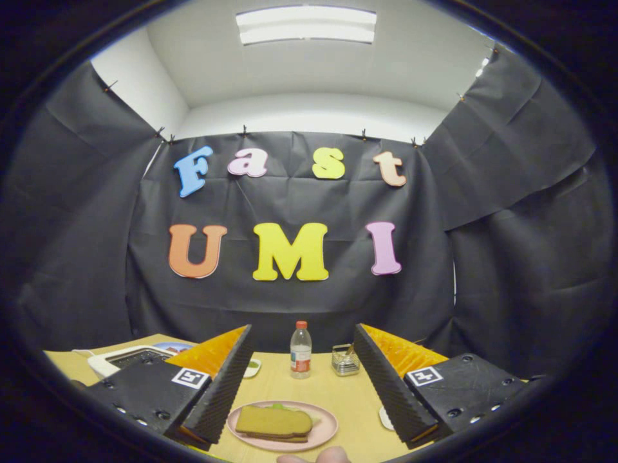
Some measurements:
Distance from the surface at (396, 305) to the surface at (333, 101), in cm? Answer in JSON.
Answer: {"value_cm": 184.6}
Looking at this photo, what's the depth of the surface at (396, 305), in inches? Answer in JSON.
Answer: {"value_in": 36.5}
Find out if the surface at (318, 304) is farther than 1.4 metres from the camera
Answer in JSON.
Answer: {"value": false}
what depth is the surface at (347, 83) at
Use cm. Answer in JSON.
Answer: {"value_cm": 144.1}
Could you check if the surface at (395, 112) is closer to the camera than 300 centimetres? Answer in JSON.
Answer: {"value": true}
